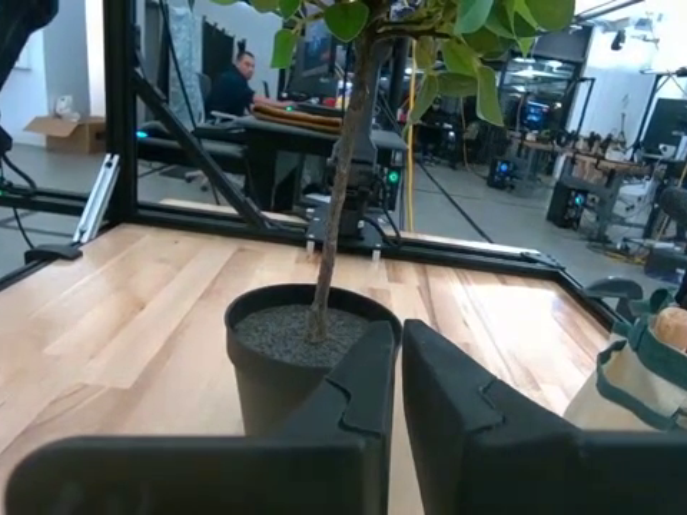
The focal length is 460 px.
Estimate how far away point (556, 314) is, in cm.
64.9
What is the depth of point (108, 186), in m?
0.69
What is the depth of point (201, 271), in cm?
60.9
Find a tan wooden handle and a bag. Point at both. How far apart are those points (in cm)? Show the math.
Tan wooden handle: at (674, 326), depth ≈ 25.1 cm
Bag: at (654, 388), depth ≈ 25.7 cm
Offset in the image plane ≈ 3.6 cm
Depth offset = 25.7 − 25.1 = 0.6 cm
Straight-line distance = √(offset in the image plane² + depth offset²) = √(3.6² + 0.6²) = 3.6 cm
